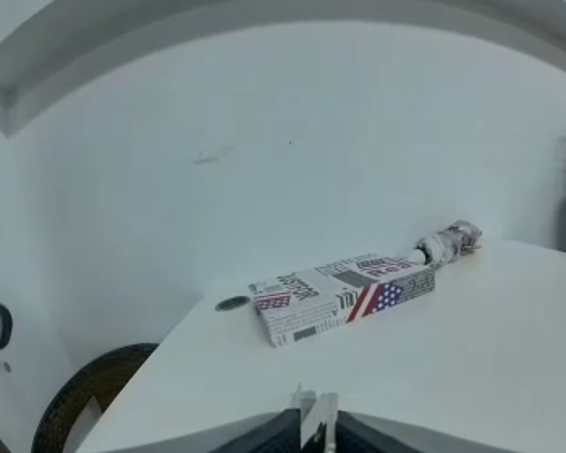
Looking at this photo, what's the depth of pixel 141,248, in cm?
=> 53.6 centimeters
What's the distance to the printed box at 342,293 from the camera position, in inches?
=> 11.4 inches
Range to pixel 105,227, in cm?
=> 53.5 centimeters
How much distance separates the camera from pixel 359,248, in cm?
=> 53.2 centimeters
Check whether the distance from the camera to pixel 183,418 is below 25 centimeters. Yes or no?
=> yes
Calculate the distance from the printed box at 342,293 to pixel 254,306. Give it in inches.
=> 7.1 inches
